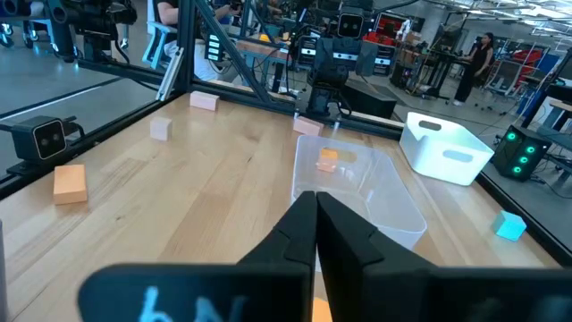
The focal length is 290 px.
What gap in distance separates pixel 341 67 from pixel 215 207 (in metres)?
0.375

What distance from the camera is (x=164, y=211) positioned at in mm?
344

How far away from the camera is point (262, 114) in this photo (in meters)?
0.726

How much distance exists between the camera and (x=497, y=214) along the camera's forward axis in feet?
1.697

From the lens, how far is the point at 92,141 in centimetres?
44.6

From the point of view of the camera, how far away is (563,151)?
307.3cm

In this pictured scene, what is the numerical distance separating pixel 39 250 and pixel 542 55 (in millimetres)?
5229

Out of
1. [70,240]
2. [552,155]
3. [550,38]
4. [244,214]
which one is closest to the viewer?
[70,240]

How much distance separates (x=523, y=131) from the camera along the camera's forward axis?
9.337ft

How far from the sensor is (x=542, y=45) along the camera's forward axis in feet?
12.254

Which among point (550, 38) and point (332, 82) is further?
point (550, 38)

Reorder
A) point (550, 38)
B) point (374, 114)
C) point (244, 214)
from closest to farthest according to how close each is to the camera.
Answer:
point (244, 214), point (374, 114), point (550, 38)

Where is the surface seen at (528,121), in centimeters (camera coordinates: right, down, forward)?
(252.1, -39.2, 296.0)

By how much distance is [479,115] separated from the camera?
13.004 ft

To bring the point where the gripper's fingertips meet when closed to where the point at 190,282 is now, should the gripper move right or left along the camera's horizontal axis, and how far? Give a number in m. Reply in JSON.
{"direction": "left", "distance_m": 0.022}

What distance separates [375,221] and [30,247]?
39.7cm

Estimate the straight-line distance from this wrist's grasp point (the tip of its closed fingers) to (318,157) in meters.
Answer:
0.351

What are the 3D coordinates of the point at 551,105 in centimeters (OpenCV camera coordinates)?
(264.4, -53.5, 283.5)

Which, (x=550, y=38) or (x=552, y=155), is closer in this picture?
(x=552, y=155)

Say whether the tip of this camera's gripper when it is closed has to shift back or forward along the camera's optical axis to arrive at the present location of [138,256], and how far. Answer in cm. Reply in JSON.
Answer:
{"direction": "forward", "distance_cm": 17.1}

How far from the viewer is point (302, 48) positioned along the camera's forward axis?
58.2 centimetres

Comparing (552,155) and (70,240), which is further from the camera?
(552,155)

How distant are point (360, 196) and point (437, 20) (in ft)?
15.008

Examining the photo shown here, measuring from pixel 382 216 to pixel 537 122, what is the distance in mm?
3597

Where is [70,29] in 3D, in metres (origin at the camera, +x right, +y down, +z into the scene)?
(-0.521, -0.314, 0.689)

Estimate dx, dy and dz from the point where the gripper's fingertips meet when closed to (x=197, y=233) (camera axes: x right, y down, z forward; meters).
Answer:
(-0.110, 0.065, 0.214)

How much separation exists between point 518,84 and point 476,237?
4.653 meters
